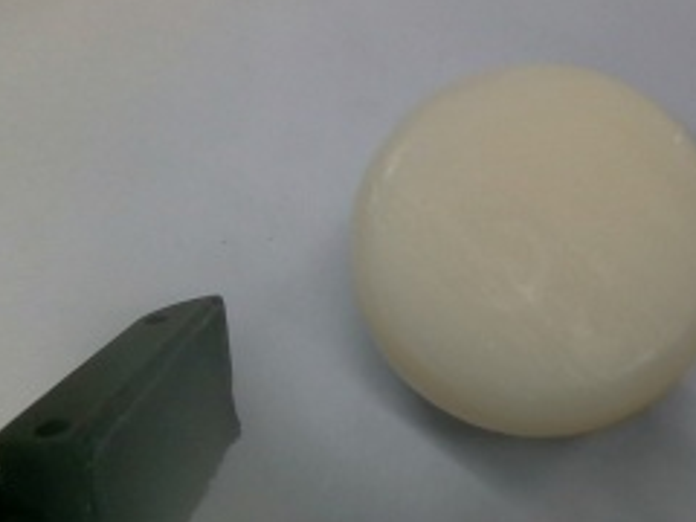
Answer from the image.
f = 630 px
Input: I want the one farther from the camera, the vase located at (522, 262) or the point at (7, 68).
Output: I don't see a vase.
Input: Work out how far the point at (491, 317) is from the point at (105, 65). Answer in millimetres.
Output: Around 125 millimeters.
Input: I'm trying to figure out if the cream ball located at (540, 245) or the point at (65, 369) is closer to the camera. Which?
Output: The cream ball located at (540, 245).
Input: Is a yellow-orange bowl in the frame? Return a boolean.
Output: False
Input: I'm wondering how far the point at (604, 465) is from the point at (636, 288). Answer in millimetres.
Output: Around 46 millimeters.
